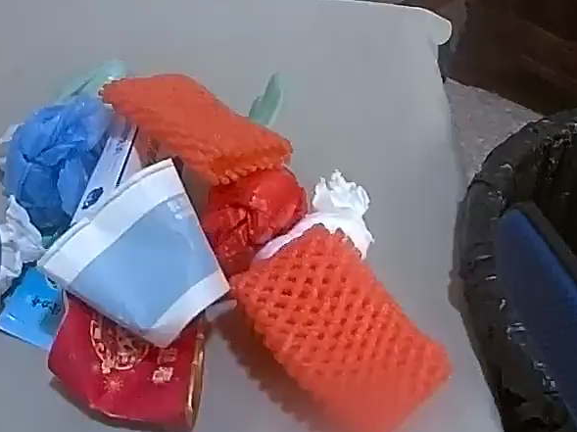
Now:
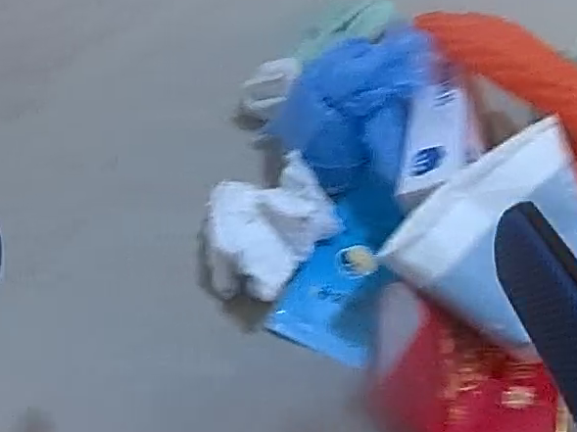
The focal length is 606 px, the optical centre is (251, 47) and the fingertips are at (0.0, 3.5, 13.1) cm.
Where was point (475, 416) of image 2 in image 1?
[129, 388]
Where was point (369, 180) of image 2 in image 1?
[63, 215]
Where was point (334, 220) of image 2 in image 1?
[36, 247]
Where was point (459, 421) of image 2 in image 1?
[114, 391]
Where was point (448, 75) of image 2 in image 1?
[122, 130]
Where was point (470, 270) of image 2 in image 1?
[97, 277]
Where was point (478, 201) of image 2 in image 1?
[99, 226]
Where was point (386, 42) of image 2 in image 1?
[68, 108]
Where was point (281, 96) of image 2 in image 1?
[7, 154]
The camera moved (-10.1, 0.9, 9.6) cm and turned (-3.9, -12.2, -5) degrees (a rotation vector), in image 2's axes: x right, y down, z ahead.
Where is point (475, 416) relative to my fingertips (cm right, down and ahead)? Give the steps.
Match in image 1: (129, 388)
Lens distortion: too large to triangulate
Estimated depth ≈ 18.4 cm
Right of the camera ≈ 8.4 cm
Down from the camera ≈ 13.8 cm
From the fingertips = (right, down, depth) - fingertips = (8.4, 13.8, 18.4) - (0.0, 3.5, 13.1) = (8.4, 10.3, 5.3) cm
Between the fingers? no
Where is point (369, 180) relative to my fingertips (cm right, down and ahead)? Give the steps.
Match in image 1: (63, 215)
Lens distortion: too large to triangulate
Estimated depth ≈ 29.8 cm
Right of the camera ≈ 6.0 cm
Down from the camera ≈ 6.8 cm
From the fingertips = (right, down, depth) - fingertips = (6.0, 6.8, 29.8) - (0.0, 3.5, 13.1) = (6.0, 3.3, 16.7) cm
Between the fingers? no
